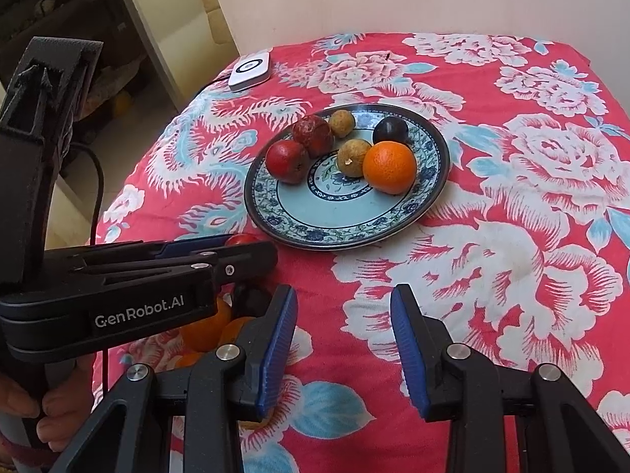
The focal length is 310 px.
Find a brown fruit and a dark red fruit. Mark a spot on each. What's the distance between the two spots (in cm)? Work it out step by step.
Brown fruit: pixel (351, 152), depth ≈ 20.4 cm
Dark red fruit: pixel (287, 157), depth ≈ 21.2 cm
Difference across the image ≈ 4.5 cm
Depth difference = 21.2 - 20.4 = 0.8 cm
Total distance = sqrt(difference across the image^2 + depth difference^2) = sqrt(4.5^2 + 0.8^2) = 4.6 cm
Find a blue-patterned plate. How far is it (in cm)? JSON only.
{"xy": [329, 212], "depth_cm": 20.6}
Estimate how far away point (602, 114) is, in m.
0.223
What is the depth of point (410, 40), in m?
0.387
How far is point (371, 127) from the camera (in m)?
0.254
